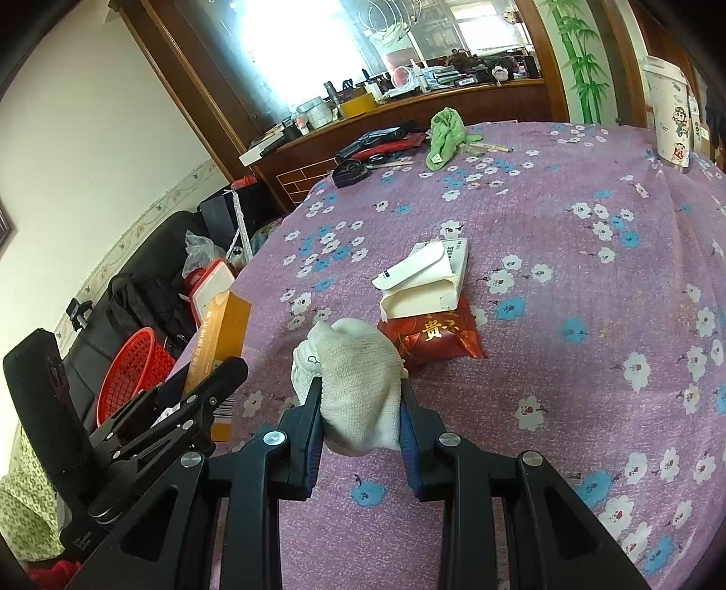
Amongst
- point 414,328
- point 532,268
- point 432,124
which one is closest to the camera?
point 414,328

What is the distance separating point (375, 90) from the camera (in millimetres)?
664

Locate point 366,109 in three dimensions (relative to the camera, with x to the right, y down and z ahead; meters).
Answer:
(0.024, -0.591, 0.652)

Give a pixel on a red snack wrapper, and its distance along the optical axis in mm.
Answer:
(431, 338), 164 mm

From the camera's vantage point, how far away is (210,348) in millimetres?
169

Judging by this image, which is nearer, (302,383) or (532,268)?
(302,383)

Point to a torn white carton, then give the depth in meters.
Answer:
(427,282), 0.162 meters

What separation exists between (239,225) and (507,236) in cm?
103.3

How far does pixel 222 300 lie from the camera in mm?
177

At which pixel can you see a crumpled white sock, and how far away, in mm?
(356, 386), 100 mm

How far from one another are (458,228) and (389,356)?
0.672 feet

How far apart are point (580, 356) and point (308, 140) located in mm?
1003

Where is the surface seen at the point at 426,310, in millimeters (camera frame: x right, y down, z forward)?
(42, -2, 170)

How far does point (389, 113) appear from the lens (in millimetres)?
626

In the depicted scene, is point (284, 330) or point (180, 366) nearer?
point (284, 330)

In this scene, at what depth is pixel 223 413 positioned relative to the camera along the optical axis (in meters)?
0.166

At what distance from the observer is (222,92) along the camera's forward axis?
2.856ft

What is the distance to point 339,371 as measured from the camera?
103 millimetres

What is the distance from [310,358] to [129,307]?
103.7cm

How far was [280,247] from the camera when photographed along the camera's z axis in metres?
0.416
